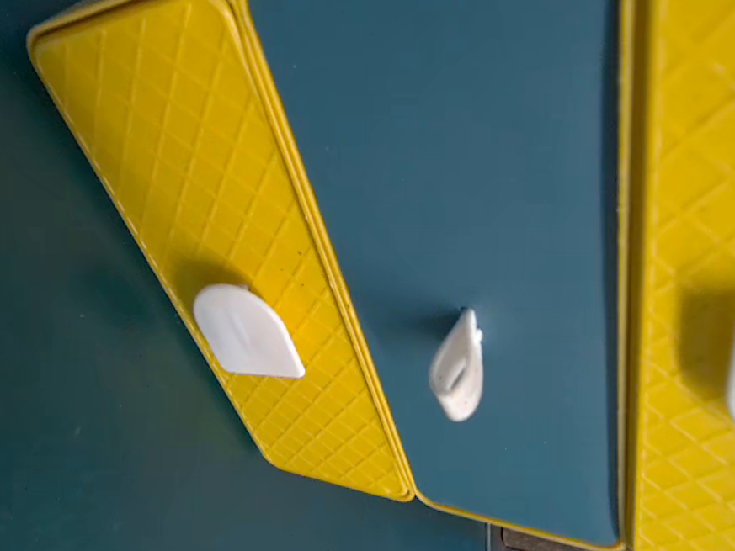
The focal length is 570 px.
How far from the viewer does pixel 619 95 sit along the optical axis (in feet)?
0.34

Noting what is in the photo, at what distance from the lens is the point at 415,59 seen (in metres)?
0.11

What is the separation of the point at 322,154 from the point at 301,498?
7.83 inches

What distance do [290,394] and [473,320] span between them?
8.5 cm

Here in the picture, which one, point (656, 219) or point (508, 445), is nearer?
point (656, 219)

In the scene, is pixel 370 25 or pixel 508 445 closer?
pixel 370 25

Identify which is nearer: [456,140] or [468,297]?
[456,140]

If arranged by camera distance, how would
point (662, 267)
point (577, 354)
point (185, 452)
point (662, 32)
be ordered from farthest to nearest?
1. point (185, 452)
2. point (577, 354)
3. point (662, 267)
4. point (662, 32)

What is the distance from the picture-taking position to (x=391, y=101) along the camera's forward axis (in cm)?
11.9

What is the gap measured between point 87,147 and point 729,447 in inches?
7.30

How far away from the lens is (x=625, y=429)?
15.3 cm

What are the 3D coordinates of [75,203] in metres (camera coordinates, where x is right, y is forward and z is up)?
(-0.088, 0.163, 0.020)

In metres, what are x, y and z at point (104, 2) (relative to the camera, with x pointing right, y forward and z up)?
(-0.062, 0.129, 0.060)

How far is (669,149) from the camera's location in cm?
10.5

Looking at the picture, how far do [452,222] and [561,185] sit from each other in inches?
0.99

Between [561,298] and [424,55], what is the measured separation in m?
0.06

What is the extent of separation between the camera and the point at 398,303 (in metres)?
0.15

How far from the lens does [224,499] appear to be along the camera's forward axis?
0.23 metres

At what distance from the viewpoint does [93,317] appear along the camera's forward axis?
170 mm

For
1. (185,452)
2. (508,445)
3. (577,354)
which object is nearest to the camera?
(577,354)

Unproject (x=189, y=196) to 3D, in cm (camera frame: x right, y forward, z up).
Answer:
(-5.1, 15.7, 2.1)

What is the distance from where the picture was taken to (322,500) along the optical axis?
299mm
